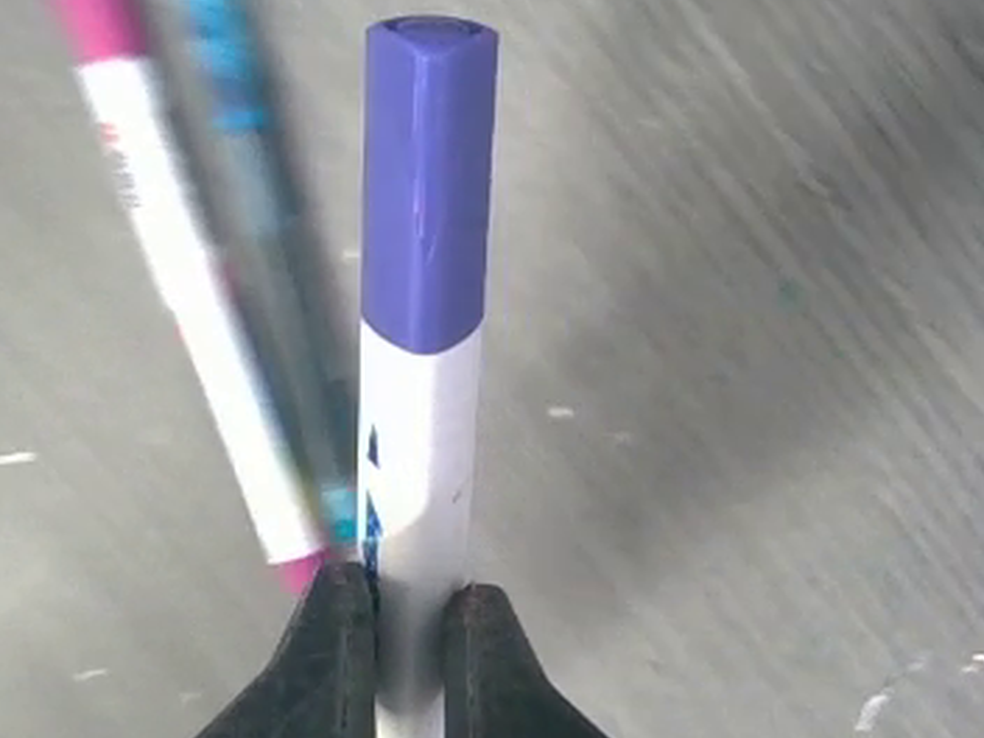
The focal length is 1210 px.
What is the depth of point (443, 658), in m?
0.113
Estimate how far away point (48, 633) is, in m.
0.257
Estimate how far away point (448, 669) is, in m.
0.112
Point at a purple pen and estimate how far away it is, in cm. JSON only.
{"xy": [429, 54], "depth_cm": 10.4}
